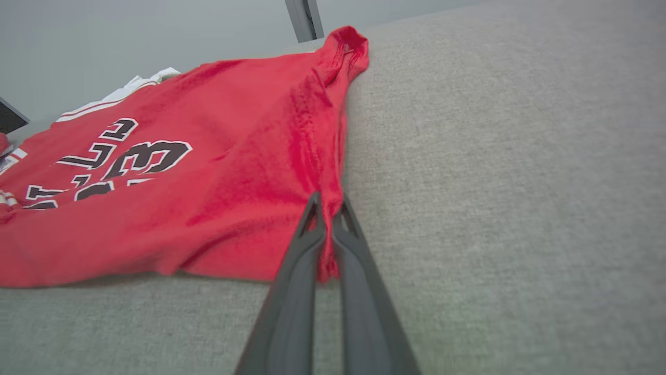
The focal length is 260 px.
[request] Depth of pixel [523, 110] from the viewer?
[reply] 15.0 centimetres
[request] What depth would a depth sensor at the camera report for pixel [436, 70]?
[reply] 19.4 centimetres
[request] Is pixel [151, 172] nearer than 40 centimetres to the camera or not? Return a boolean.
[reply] true
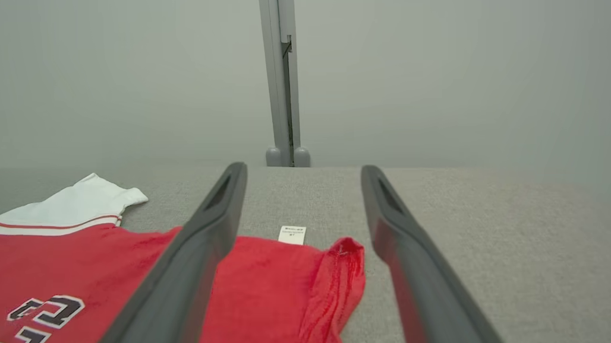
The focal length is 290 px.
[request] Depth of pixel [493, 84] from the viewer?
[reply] 56.7 centimetres
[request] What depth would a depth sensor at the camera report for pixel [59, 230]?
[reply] 30.3 centimetres
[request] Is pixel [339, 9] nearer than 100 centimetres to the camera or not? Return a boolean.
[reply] true
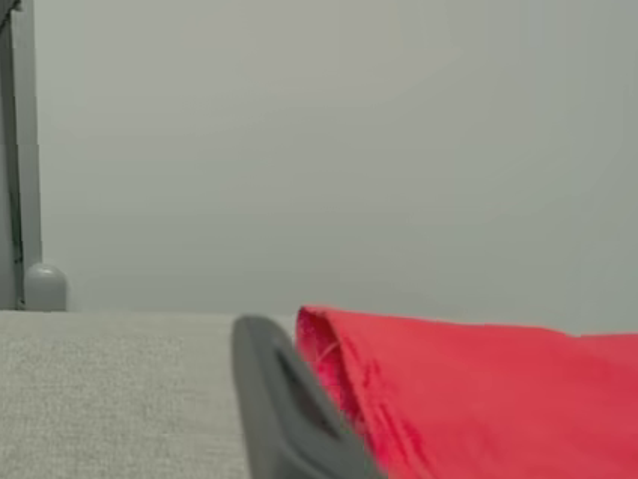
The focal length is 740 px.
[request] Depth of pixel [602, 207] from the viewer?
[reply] 70.5 centimetres
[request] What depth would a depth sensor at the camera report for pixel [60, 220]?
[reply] 61.5 centimetres
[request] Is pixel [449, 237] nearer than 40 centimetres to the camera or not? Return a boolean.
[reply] false
